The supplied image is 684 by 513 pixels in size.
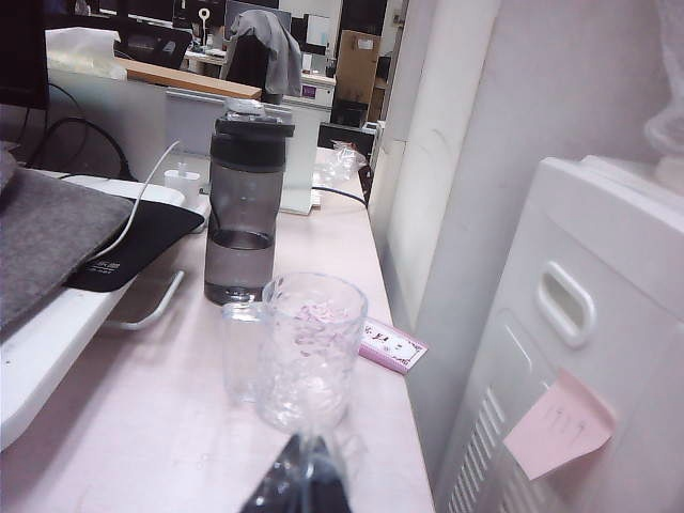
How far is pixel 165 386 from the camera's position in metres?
0.38

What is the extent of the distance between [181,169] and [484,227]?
1.326 ft

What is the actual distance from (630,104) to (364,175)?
2.326 feet

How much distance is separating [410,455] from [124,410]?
0.21 meters

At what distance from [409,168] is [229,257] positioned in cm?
34.1

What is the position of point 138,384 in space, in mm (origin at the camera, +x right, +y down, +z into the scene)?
(-166, 99, 380)

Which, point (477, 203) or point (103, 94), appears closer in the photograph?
point (477, 203)

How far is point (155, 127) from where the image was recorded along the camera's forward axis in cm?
73.3

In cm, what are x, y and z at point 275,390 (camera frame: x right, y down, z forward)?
(-5.6, 9.8, 35.8)

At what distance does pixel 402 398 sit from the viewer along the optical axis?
413 millimetres

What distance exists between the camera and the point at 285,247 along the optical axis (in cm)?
66.9

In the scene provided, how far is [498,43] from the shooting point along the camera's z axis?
434 millimetres

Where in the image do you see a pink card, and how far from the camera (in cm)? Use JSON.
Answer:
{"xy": [391, 345], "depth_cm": 46.4}

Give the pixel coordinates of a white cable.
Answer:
(137, 201)

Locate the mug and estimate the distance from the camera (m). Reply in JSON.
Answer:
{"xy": [305, 346], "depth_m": 0.337}

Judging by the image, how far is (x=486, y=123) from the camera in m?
0.46

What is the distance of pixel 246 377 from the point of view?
382mm

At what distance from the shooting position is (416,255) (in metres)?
0.59

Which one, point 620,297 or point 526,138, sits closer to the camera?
point 620,297

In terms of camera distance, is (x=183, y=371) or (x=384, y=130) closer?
(x=183, y=371)
